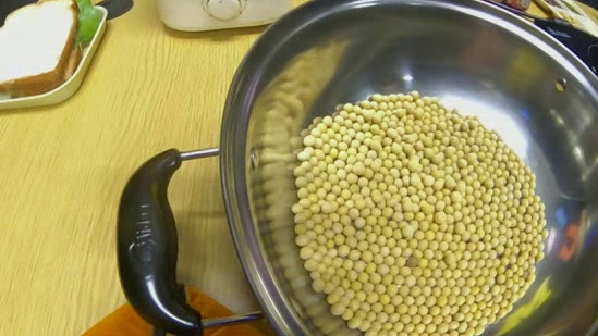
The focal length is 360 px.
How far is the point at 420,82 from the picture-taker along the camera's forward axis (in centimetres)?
22.8

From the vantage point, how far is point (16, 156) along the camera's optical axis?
0.617ft

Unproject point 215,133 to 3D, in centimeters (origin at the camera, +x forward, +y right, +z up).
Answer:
(21.6, -5.2, 2.5)

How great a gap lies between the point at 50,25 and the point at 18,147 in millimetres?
131

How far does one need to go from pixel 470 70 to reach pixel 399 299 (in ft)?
0.579

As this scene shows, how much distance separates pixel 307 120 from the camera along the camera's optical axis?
0.202m

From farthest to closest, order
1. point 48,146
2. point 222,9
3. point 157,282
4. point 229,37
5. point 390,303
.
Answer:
point 229,37 → point 222,9 → point 48,146 → point 390,303 → point 157,282

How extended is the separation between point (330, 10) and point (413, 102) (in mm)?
88

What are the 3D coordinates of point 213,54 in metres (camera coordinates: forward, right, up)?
(0.259, -0.064, 0.103)

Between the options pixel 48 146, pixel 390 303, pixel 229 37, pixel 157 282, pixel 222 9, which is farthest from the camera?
pixel 229 37

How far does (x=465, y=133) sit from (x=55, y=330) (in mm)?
275

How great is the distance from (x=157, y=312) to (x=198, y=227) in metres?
0.084

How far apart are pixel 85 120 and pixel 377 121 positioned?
201 mm

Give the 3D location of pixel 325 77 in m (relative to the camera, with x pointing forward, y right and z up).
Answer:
(0.201, 0.018, 0.059)

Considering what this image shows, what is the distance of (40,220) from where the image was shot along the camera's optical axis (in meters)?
0.166

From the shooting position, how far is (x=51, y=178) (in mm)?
183

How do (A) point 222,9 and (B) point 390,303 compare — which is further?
(A) point 222,9

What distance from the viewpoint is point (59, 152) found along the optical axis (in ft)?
0.638

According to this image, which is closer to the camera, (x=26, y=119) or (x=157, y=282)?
(x=157, y=282)

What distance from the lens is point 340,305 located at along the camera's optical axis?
15.4 cm

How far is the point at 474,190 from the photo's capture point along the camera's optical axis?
0.193m

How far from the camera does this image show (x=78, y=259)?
0.157m

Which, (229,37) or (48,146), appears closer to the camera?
(48,146)
